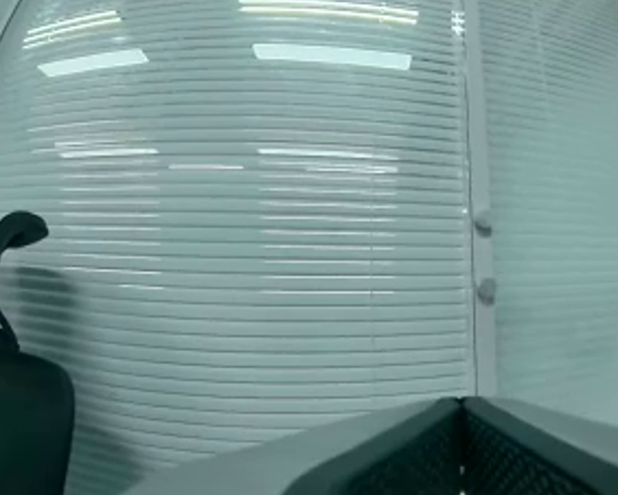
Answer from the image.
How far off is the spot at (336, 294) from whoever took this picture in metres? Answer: Approx. 0.490 metres.
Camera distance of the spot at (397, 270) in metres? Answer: Approx. 0.478 metres.
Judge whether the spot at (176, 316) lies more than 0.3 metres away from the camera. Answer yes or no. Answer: Yes.
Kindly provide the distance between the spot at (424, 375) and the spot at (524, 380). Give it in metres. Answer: Approx. 0.171 metres.
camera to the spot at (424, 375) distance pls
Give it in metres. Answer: Approx. 0.461 metres.
